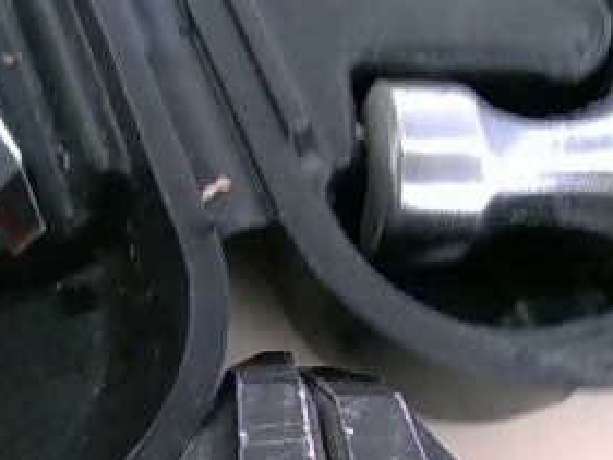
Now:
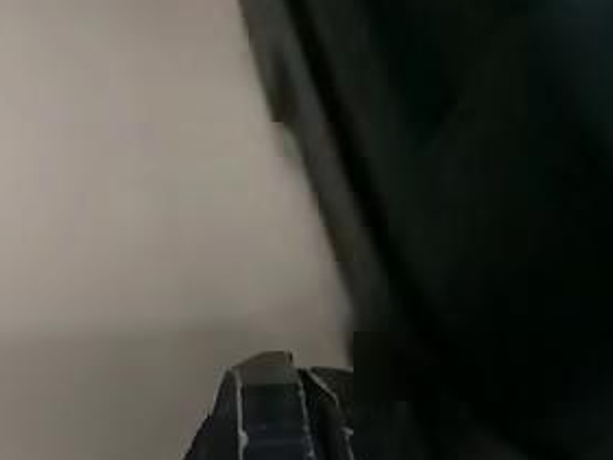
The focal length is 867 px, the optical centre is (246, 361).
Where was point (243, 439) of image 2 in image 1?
on the gripper
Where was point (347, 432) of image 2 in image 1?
on the gripper
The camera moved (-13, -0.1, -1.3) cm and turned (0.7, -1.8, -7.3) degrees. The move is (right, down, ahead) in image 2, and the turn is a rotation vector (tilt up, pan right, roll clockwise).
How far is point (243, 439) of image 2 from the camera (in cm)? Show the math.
Match in image 1: it moves with the camera, so can't triangulate
Estimated depth ≈ 8.0 cm
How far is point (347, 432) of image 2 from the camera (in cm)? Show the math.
Match in image 1: it moves with the camera, so can't triangulate
Estimated depth ≈ 8.3 cm
